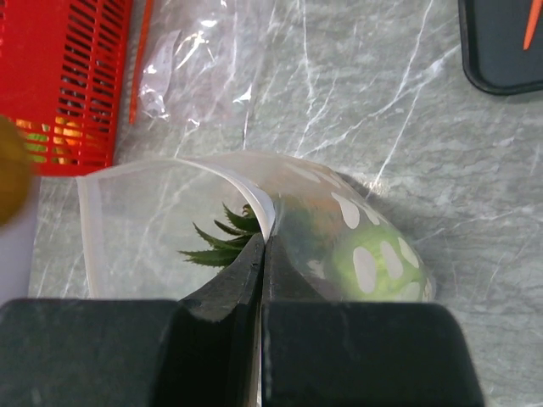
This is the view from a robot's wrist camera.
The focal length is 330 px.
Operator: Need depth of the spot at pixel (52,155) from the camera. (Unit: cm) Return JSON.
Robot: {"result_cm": 48.0}
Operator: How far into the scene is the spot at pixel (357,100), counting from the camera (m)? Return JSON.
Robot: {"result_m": 0.385}
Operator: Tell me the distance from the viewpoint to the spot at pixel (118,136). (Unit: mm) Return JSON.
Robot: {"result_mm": 580}
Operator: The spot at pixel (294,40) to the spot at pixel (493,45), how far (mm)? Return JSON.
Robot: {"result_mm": 223}
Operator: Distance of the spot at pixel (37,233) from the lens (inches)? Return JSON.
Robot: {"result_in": 27.1}
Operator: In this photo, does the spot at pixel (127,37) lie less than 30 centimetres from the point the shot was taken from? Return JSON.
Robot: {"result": false}
